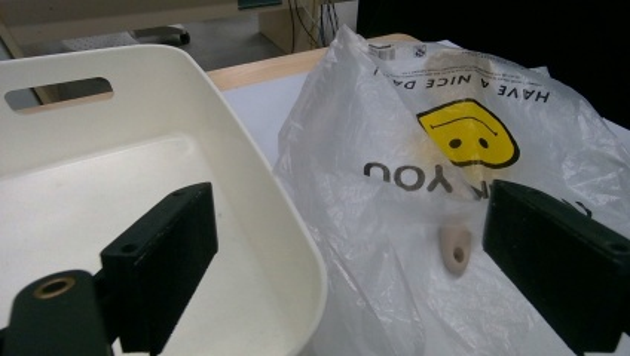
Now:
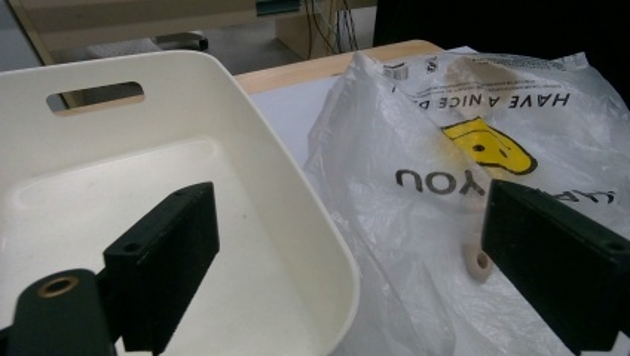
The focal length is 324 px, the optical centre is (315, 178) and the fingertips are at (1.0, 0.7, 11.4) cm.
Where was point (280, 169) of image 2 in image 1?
[249, 168]
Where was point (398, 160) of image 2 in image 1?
[370, 151]
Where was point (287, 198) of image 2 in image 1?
[256, 196]
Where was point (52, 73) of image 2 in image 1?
[12, 68]
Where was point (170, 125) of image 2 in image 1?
[141, 122]
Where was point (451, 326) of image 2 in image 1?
[423, 322]
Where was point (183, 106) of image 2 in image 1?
[155, 102]
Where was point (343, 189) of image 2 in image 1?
[311, 182]
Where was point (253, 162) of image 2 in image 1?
[226, 160]
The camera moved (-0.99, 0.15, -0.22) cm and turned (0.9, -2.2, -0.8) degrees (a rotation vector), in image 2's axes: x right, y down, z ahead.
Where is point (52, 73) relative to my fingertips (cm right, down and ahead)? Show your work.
In image 1: (12, 68)
Lens distortion: small
With the camera's turn undone = (12, 68) rotated by (-0.9, 2.2, 0.8) degrees = (37, 73)
Shift in x = 37 - 52 = -15 px
Pixels from centre = 37 - 315 = -278 px
Depth = (focal length * move right - pixels from centre * move ahead) / shift = (324 * (-0.99) - (-278) * (-0.22)) / (-15) = (-320.76 - 61.16) / (-15) = -381.92 / (-15) = 25.5 cm
Right of the camera ~ -20.9 cm
Down from the camera ~ -8.4 cm
From the fingertips = (right, down, depth) - fingertips = (-20.9, -8.4, 25.5) - (1.0, 0.7, 11.4) = (-21.9, -9.1, 14.1) cm
Is that point where the fingertips would close? no
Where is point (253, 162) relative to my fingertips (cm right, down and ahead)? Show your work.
In image 1: (226, 160)
Lens distortion: small
With the camera's turn undone = (226, 160) rotated by (-0.9, 2.2, 0.8) degrees = (240, 164)
Shift in x = 240 - 253 = -13 px
Pixels from centre = 240 - 315 = -75 px
Depth = (focal length * move right - pixels from centre * move ahead) / shift = (324 * (-0.99) - (-75) * (-0.22)) / (-13) = (-320.76 - 16.5) / (-13) = -337.26 / (-13) = 25.9 cm
Right of the camera = (x - centre x) * depth / focal length = (253 - 315) * 25.9 / 324 = -5.0 cm
Down from the camera = (y - centre y) * depth / focal length = (162 - 178) * 25.9 / 324 = -1.3 cm
From the fingertips = (right, down, depth) - fingertips = (-5.0, -1.3, 25.9) - (1.0, 0.7, 11.4) = (-6.0, -2.0, 14.5) cm
Is that point where the fingertips would close? no
